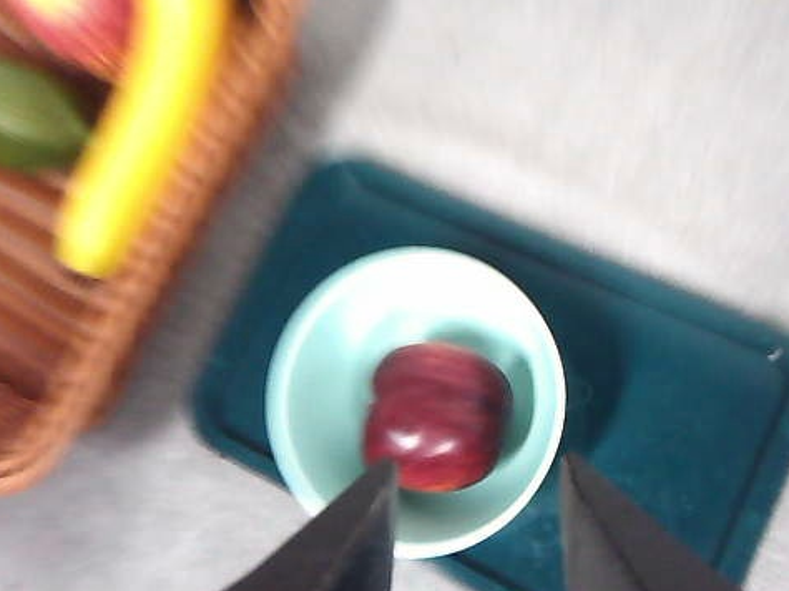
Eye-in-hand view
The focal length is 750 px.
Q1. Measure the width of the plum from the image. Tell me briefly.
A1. My estimate is 5.7cm.

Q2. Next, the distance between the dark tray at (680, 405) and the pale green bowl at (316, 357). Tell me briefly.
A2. Around 16.2cm.

